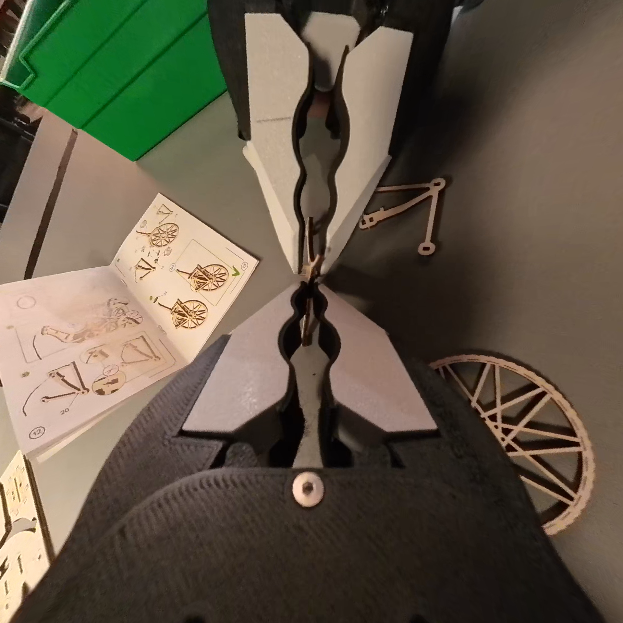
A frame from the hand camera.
The z-distance from the camera to the point at (468, 77) is 15.3 centimeters.
The point at (65, 620) has a depth from the camera of 3.6 centimeters.
The distance between the camera and the point at (428, 148) comes out to 15.2 centimeters.
Relative to the camera, the point at (249, 166) sits at a depth of 21.4 centimeters.
The straight-line distance between the point at (432, 88) and the point at (428, 148) is 4.4 centimeters.
The camera sees the point at (530, 415) at a depth of 10.0 centimeters.
